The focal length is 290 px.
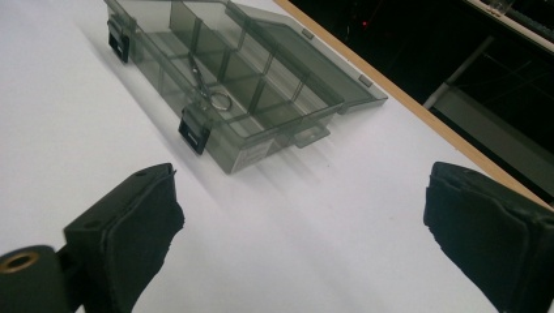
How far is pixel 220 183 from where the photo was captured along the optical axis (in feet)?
0.681

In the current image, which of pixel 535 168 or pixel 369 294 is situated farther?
pixel 535 168

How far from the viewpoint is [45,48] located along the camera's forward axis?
0.230 meters

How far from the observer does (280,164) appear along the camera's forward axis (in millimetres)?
242

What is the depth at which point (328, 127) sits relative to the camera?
0.306 metres

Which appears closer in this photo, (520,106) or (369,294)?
(369,294)

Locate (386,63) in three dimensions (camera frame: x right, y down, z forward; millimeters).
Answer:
(646, -550, 1669)

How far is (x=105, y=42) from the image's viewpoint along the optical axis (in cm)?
26.3

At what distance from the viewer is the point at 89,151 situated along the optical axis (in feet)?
0.611

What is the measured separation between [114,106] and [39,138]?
5.4 centimetres

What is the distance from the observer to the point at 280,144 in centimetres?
23.2

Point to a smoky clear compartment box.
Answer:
(235,84)

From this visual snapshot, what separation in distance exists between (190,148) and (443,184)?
17.8 cm

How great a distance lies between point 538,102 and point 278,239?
1812 millimetres

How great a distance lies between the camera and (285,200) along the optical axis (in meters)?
0.219

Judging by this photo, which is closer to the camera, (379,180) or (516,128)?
(379,180)

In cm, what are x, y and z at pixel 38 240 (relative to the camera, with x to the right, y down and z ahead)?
(-12.2, 4.3, 14.4)

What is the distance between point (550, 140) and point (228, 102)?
1.883m

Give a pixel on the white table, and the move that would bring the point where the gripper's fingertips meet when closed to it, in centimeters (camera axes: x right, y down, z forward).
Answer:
(79, 131), offset (-14.4, -2.4, 8.1)
